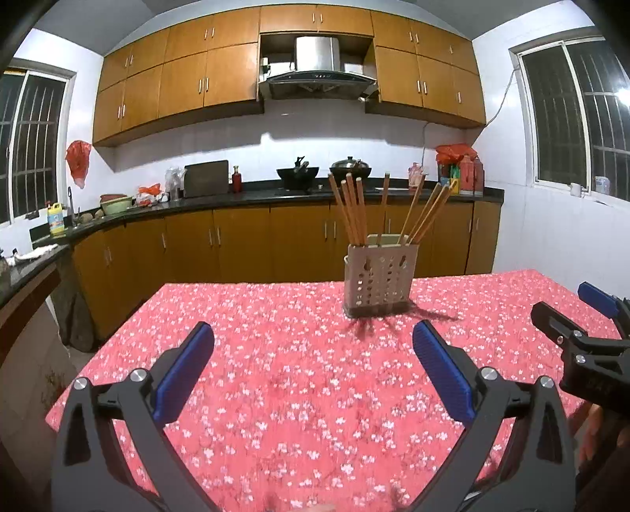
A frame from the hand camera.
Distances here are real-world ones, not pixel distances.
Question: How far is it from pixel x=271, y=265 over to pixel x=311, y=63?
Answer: about 1556 mm

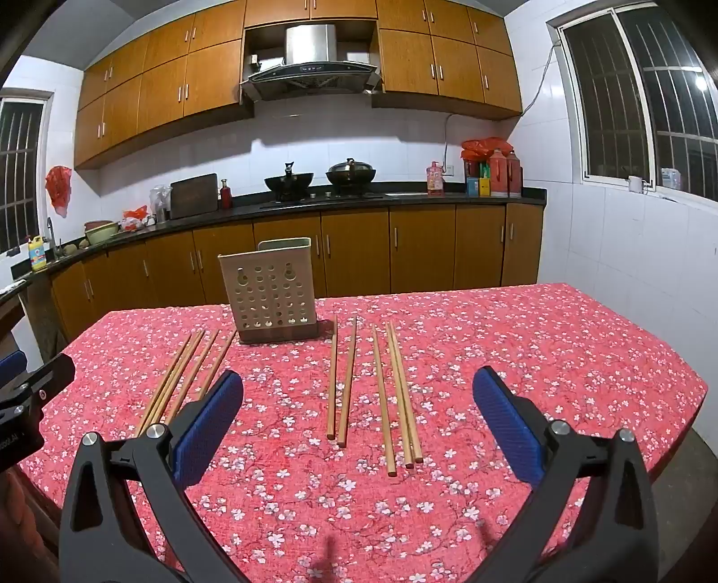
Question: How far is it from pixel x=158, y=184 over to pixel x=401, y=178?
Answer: about 1960 mm

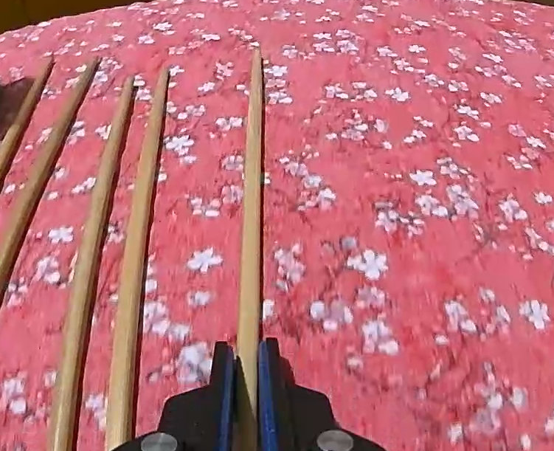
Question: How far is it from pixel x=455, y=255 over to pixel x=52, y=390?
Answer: about 141 mm

